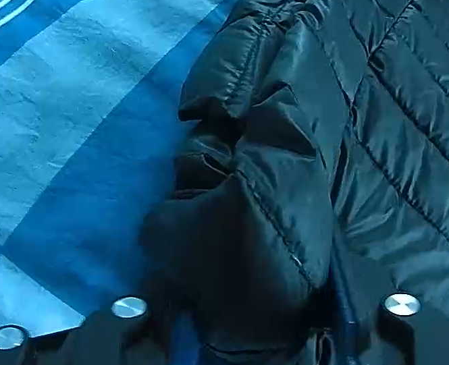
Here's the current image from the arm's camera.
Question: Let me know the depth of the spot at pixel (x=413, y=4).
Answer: 0.202 metres

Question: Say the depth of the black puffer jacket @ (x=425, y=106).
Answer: 0.172 metres

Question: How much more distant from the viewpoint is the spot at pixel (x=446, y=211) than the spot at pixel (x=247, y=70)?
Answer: 0.032 metres

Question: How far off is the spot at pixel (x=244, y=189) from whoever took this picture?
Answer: 0.096 metres

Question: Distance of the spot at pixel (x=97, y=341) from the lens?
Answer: 0.073 metres

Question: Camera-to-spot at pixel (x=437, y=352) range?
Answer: 0.064 metres

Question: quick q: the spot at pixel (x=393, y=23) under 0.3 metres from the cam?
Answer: Yes

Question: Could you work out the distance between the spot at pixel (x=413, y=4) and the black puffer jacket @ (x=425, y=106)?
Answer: 0.074 metres

